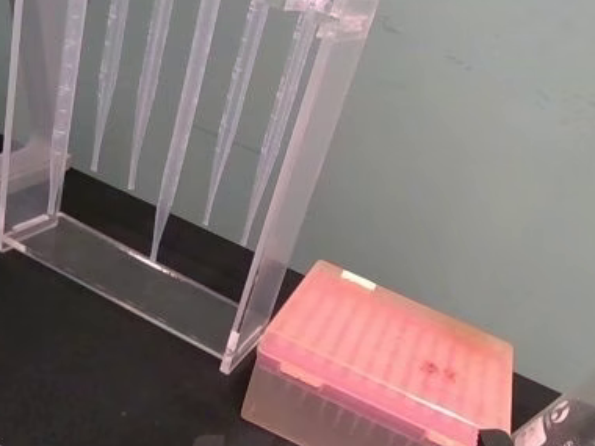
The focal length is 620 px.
Estimate depth: the pink box at column 376, row 385. I need it in millimetres.
I'd say 263 mm.
nearer the camera? pixel column 328, row 393 or pixel column 434, row 224
Pixel column 328, row 393 is closest.
camera distance: pixel column 421, row 348 less than pixel column 589, row 197? Yes or no?
Yes
Tell me whether pixel column 317, row 255 is closer to the camera than pixel column 205, row 302. Yes or no?
No
depth of pixel column 16, row 97
I need it in millimetres.
Depth: 312 mm.
